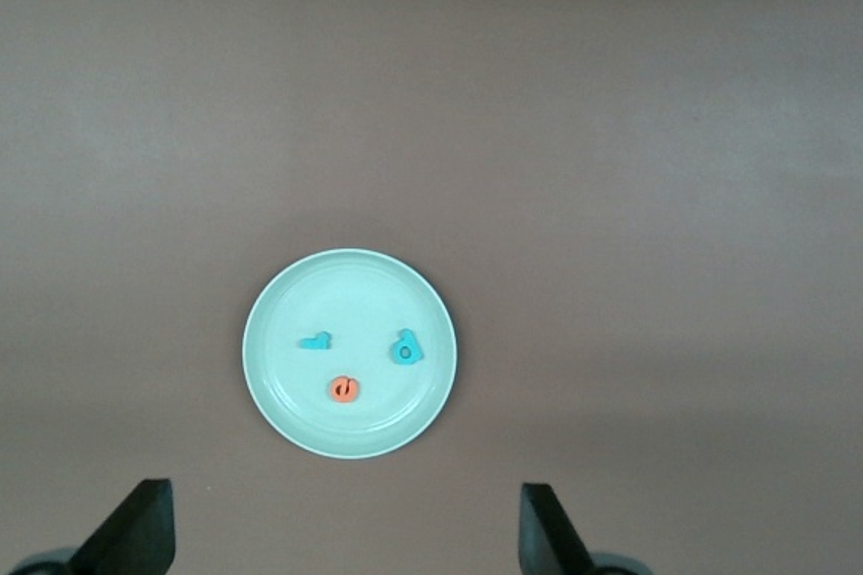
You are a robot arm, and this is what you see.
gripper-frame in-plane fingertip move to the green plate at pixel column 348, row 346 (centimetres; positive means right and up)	[-2.6, -4.9]
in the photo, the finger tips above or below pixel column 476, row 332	below
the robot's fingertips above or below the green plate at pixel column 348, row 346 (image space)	below
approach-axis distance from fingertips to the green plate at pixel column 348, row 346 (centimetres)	40.0
